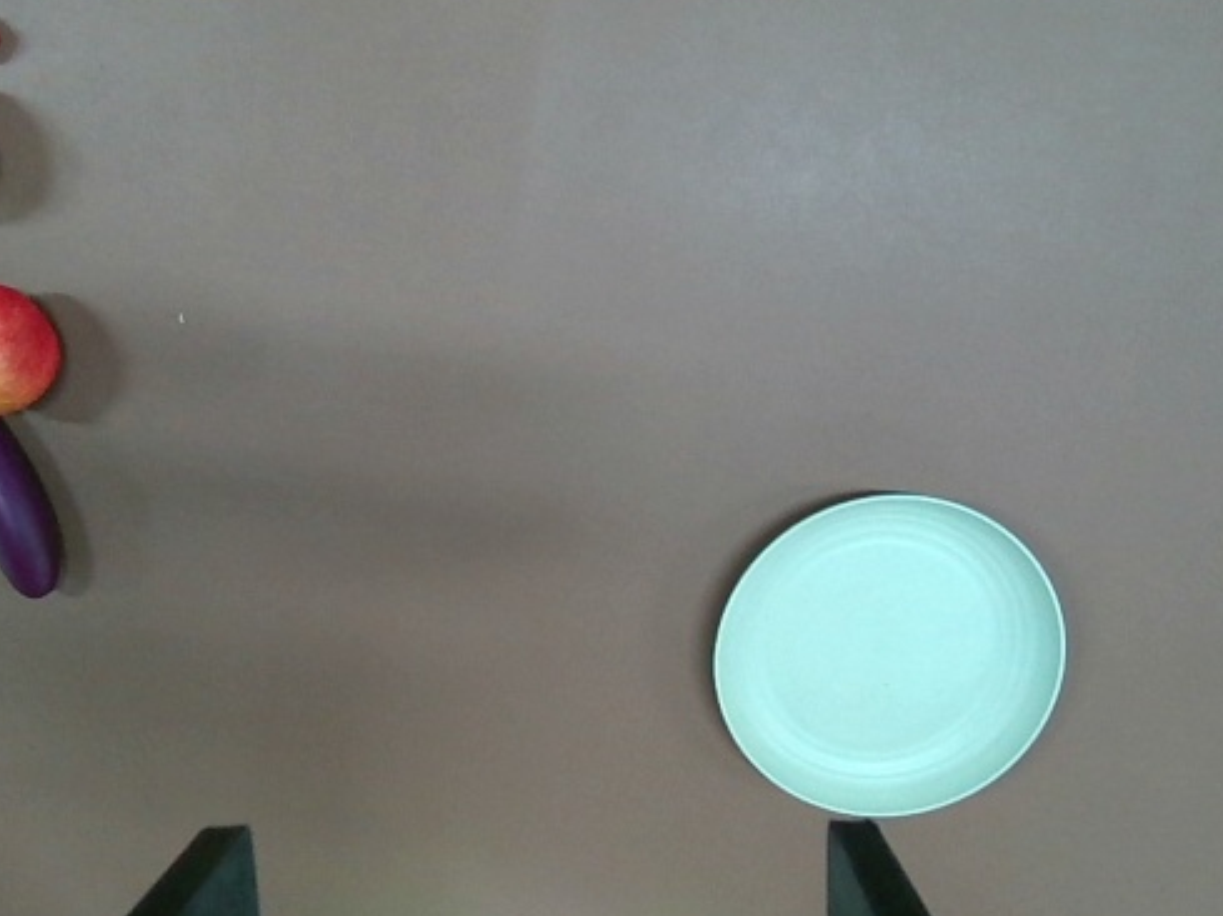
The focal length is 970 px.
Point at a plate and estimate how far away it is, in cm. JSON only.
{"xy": [891, 639], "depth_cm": 63.7}
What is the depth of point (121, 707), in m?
0.685
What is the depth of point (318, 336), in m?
0.612
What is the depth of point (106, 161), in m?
0.593
